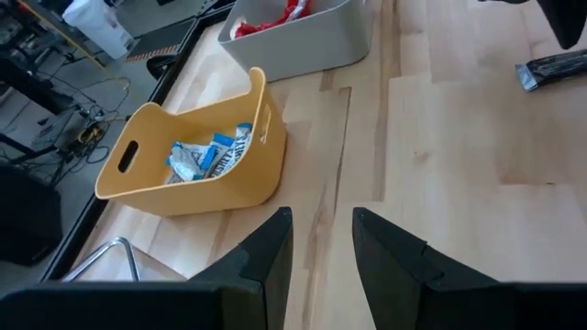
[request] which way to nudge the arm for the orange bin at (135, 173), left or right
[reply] left
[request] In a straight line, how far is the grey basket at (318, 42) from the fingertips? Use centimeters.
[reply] 29.8
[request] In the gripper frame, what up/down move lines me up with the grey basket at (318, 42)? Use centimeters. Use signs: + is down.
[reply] -7.5
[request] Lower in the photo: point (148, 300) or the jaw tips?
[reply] point (148, 300)
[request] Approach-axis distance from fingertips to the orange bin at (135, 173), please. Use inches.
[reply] 9.7
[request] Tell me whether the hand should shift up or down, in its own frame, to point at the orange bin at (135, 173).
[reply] down
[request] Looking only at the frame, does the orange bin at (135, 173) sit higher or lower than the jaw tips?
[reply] higher
